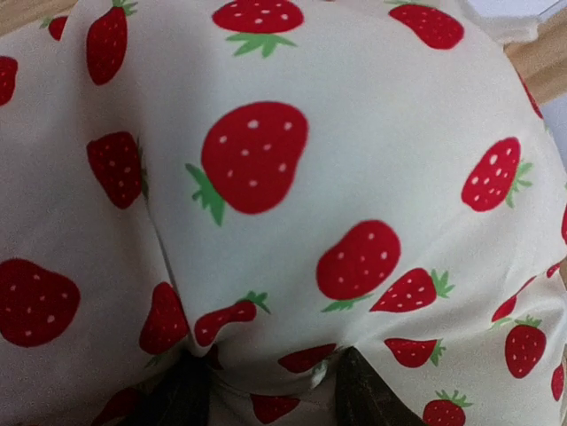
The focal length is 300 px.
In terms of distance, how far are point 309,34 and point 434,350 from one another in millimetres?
106

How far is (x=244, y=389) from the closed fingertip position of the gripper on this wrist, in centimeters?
1.5

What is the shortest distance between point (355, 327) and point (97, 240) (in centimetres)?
7.0

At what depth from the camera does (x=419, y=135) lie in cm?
6.4

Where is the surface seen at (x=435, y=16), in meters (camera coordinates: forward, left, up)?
(0.060, -0.041, 0.050)

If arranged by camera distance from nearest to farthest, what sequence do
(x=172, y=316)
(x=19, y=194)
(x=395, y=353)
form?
(x=19, y=194)
(x=172, y=316)
(x=395, y=353)

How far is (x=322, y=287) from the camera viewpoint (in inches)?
2.78

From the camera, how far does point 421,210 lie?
0.069 meters

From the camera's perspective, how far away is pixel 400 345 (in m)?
0.088

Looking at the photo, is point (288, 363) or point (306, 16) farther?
point (288, 363)

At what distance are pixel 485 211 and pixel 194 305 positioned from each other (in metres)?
0.083

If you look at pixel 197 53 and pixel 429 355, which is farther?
pixel 429 355

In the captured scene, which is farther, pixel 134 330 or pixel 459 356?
pixel 459 356

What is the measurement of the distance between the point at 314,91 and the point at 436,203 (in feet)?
0.134

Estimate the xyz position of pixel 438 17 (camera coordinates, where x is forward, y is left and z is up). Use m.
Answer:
(0.060, -0.042, 0.050)

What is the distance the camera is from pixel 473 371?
8.7 cm

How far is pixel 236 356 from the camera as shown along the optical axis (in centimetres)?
7.6

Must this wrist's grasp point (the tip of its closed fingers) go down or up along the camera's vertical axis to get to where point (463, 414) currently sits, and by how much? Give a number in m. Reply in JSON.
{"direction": "down", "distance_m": 0.026}

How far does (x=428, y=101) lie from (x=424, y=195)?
0.075 feet

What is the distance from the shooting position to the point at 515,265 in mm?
82

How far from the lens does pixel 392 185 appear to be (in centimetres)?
6.6

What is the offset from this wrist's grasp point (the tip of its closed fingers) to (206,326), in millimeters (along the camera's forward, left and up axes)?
(-24, 16, 24)

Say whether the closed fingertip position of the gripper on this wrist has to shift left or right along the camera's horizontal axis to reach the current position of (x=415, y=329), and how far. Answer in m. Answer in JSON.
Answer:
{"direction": "right", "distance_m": 0.046}

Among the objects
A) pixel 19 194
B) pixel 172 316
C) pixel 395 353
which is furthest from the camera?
pixel 395 353

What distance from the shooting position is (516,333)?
9.1cm

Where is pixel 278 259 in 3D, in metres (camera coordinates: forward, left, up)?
(0.067, -0.001, -0.011)

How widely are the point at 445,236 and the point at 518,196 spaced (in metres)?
0.033
